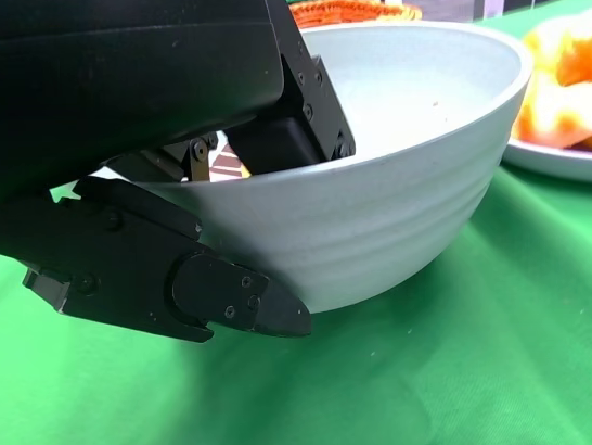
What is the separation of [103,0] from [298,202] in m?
0.062

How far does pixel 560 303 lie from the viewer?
0.581 ft

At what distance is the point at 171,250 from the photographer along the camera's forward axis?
3.62 inches

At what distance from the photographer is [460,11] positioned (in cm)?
113.3

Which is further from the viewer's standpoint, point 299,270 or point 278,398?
point 278,398

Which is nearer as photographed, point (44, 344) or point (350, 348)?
point (350, 348)

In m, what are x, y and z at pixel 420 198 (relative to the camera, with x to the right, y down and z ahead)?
(0.035, -0.007, 0.119)

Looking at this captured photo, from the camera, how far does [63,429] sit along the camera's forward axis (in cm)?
16.6

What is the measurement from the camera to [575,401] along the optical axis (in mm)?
145

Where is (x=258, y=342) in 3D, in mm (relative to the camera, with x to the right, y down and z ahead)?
(-16, 53, 187)

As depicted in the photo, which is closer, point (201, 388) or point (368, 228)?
point (368, 228)

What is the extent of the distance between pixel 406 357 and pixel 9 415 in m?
0.166

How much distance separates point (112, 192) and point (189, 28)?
0.036 metres

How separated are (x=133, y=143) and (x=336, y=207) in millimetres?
57

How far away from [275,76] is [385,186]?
4.1 centimetres

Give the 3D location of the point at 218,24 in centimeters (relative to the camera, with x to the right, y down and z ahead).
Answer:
(-1.4, -3.5, 7.5)

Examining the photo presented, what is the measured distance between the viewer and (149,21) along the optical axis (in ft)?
0.213

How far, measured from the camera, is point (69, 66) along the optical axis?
0.187 feet

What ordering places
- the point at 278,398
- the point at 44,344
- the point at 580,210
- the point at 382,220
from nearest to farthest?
the point at 382,220
the point at 278,398
the point at 44,344
the point at 580,210

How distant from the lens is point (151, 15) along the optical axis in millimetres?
65

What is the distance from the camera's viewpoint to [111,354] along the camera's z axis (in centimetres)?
19.4

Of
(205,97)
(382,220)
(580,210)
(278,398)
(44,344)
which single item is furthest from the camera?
(580,210)

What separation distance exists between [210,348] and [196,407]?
1.10 inches
